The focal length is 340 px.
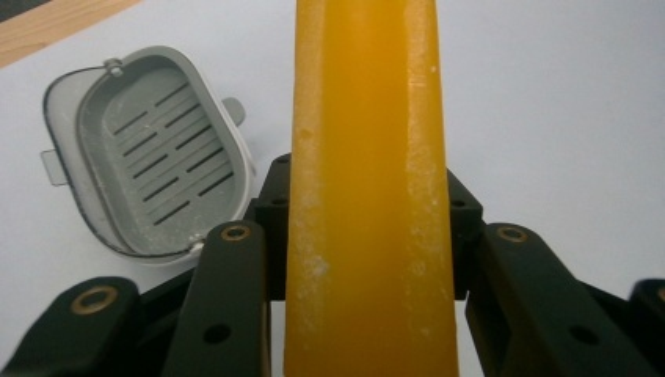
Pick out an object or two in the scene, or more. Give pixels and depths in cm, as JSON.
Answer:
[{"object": "grey slotted dish", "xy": [148, 154], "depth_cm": 20.2}, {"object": "bar", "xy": [369, 189], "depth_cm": 7.4}]

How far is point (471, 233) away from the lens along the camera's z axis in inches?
3.25

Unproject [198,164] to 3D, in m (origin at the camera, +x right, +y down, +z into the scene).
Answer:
(-0.078, -0.014, 0.196)

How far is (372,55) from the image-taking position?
0.08m

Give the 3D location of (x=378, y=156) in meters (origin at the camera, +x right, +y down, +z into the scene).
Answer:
(0.010, -0.007, 0.076)

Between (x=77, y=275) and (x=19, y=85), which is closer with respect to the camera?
(x=77, y=275)

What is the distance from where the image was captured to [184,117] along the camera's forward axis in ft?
0.66

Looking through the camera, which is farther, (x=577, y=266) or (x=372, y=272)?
(x=577, y=266)

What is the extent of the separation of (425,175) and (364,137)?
0.02 m

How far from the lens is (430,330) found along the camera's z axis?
69 mm

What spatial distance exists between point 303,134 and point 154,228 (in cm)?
15.3

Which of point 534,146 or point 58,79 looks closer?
point 58,79

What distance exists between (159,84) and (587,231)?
30.2 centimetres

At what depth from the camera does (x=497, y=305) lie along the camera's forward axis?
0.226ft

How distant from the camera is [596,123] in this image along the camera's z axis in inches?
10.32

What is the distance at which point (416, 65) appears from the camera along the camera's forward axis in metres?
0.08

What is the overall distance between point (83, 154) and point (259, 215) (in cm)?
16.6

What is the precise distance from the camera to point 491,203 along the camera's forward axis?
23.9cm
